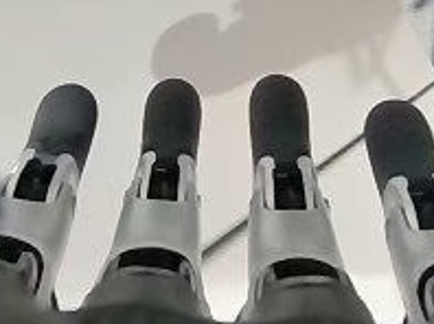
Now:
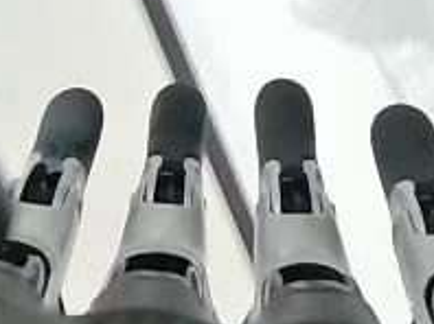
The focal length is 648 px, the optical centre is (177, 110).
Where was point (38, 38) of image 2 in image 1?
hidden
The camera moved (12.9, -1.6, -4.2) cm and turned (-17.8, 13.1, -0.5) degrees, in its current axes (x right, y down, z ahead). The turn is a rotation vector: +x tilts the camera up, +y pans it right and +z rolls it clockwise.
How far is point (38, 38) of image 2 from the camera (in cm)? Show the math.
Same point in image 1: hidden, so can't triangulate
Depth by eye ≈ 41.0 cm
